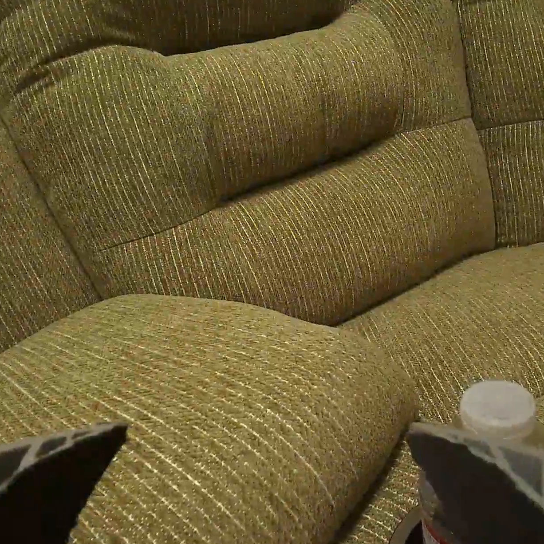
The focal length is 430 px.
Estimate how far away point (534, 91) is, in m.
0.616
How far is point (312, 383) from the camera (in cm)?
24.8
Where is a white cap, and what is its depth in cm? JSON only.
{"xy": [499, 408], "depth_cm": 15.2}
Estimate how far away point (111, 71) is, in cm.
45.9
